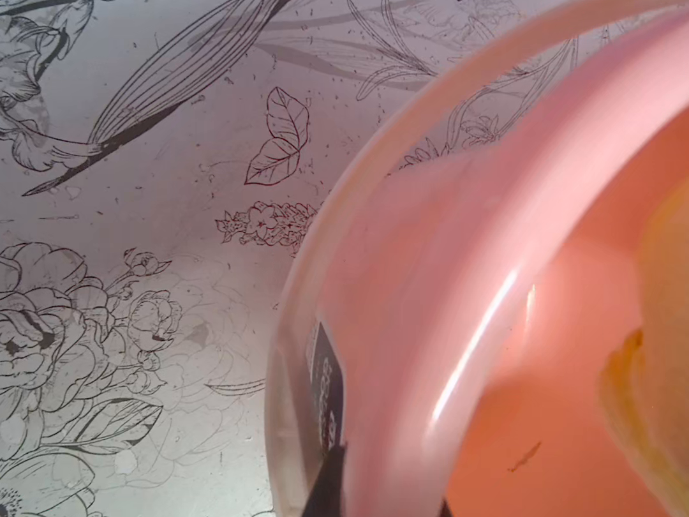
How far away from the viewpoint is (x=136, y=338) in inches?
10.13

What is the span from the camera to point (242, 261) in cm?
27.3

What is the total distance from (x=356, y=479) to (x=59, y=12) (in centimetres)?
31.0

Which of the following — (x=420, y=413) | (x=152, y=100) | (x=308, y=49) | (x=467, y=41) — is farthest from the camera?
(x=467, y=41)

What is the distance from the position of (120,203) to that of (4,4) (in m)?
0.127

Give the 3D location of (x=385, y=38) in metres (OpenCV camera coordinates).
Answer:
(0.031, -0.153, 0.307)

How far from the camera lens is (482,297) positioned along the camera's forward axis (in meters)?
0.060

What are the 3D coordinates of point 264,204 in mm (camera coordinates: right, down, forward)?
(-51, -33, 278)

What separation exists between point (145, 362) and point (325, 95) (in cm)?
19.2

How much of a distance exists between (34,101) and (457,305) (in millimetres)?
289

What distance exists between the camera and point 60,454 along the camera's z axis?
246mm

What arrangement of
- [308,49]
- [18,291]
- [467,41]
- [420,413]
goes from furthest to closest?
[467,41] > [308,49] > [18,291] > [420,413]

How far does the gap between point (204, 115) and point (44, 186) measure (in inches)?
3.72

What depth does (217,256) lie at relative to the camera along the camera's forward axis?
270mm

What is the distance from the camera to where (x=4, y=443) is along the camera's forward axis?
0.792 ft

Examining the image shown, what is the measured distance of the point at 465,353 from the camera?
0.061m

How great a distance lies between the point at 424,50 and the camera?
0.313 meters

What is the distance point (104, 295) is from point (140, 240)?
1.35 inches

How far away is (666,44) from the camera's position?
0.059 meters

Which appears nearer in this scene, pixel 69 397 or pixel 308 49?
pixel 69 397

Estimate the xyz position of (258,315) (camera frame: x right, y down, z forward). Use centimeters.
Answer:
(-5.2, 3.2, 27.2)

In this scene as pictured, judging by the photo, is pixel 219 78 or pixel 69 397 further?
pixel 219 78

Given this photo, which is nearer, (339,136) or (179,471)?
(179,471)
